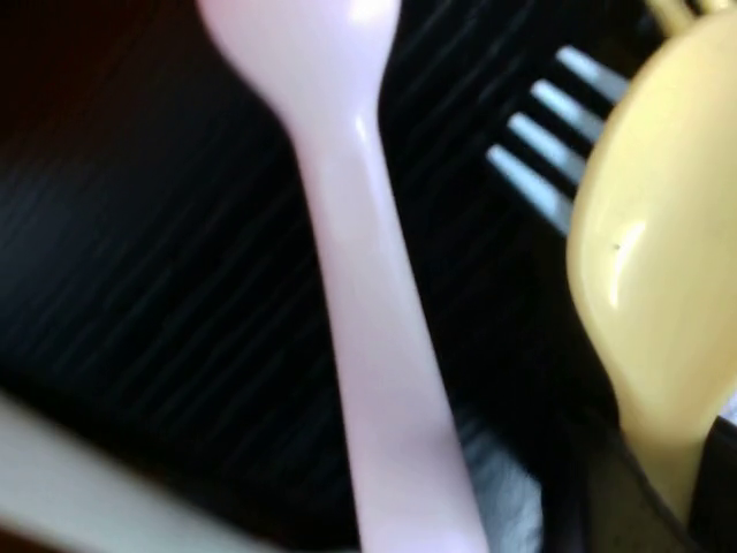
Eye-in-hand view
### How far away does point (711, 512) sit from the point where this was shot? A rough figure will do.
About 10 cm

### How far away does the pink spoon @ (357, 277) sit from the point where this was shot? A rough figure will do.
About 13 cm

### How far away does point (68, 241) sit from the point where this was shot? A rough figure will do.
About 14 cm

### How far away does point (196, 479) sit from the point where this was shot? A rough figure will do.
About 14 cm

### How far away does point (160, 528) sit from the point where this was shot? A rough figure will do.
About 13 cm

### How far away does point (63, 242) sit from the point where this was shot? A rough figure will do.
About 14 cm

